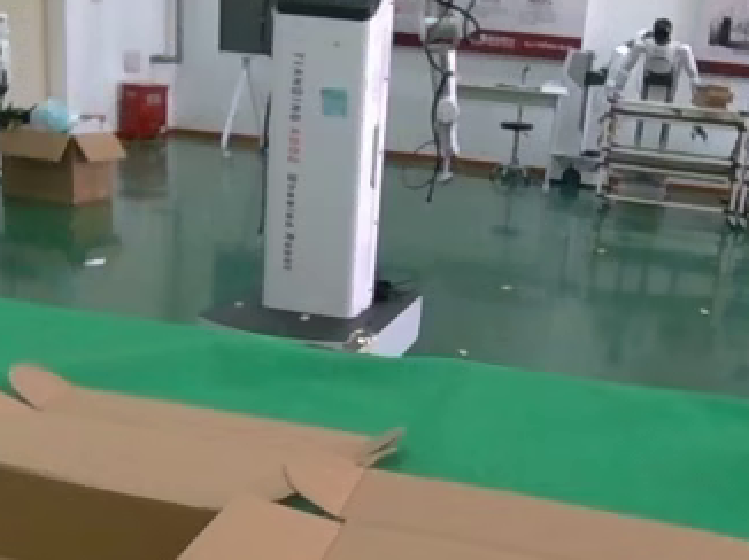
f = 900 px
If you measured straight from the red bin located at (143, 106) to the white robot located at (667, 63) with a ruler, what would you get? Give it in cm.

401.8 centimetres

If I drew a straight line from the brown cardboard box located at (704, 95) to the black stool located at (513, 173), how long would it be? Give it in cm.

150.7 centimetres

